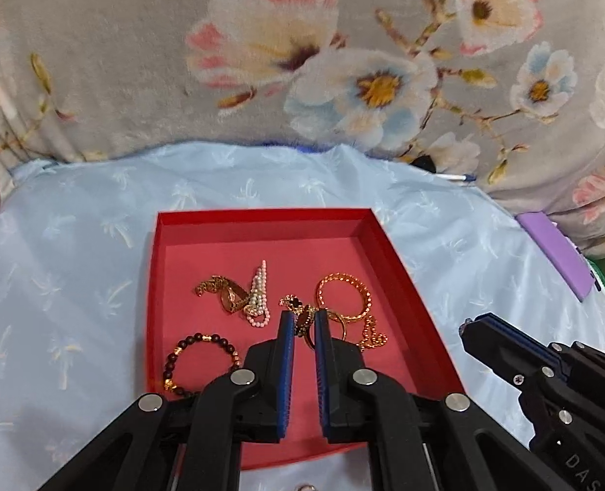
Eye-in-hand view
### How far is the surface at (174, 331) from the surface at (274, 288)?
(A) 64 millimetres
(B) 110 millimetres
(B)

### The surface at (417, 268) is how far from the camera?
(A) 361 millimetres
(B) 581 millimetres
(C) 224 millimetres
(A)

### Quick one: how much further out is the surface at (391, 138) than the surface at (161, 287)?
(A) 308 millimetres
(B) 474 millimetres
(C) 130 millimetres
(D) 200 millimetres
(D)

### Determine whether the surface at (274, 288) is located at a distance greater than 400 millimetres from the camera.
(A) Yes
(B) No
(B)

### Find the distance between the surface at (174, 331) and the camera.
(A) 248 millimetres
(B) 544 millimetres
(A)

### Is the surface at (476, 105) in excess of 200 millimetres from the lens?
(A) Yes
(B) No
(A)

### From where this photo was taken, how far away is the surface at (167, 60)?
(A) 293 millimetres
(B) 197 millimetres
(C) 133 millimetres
(A)

